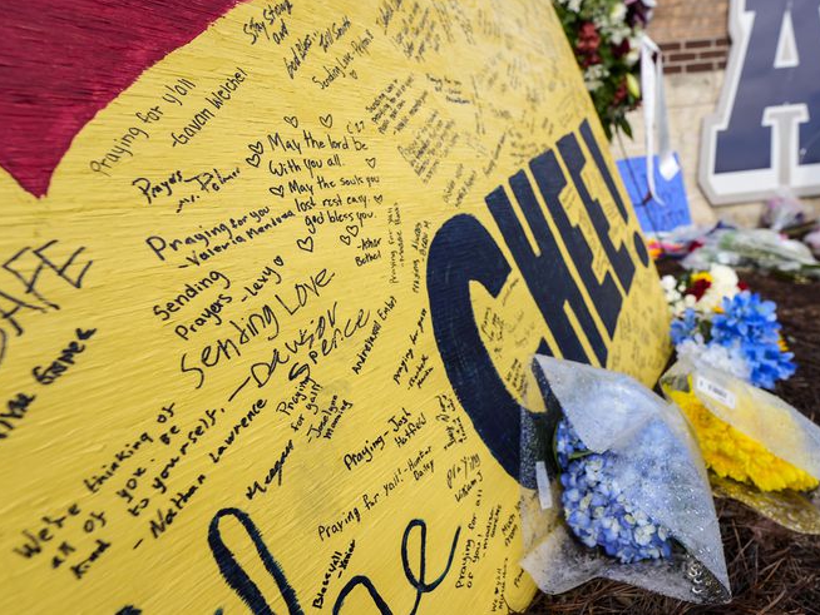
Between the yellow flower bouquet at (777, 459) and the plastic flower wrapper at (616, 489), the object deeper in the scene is the yellow flower bouquet.
